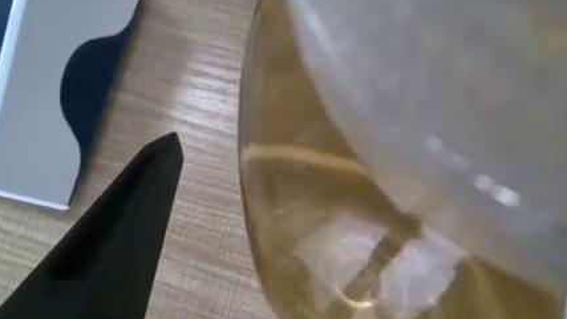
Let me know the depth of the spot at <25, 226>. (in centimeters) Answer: 18.3
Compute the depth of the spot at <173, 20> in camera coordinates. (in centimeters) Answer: 19.1
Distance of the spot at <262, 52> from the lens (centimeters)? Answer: 18.1
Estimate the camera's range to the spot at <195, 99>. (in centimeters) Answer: 18.3
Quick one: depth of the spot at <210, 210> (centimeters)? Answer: 17.3
